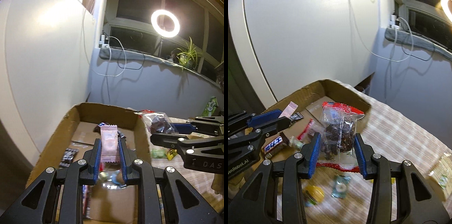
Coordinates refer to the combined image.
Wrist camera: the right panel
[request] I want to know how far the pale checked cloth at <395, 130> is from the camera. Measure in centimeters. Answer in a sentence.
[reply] From the lens, the pale checked cloth at <395, 130> is about 23.2 centimeters away.
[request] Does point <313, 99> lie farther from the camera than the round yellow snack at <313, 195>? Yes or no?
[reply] yes
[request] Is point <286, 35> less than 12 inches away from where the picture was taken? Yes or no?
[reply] yes
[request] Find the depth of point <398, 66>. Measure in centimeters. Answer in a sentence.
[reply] Relative to the camera, point <398, 66> sits at a depth of 53.5 centimeters.
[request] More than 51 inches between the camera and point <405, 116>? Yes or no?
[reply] no
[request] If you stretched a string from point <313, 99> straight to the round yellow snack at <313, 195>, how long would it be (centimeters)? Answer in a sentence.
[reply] The estimated distance from the round yellow snack at <313, 195> to point <313, 99> is 24.5 centimeters.
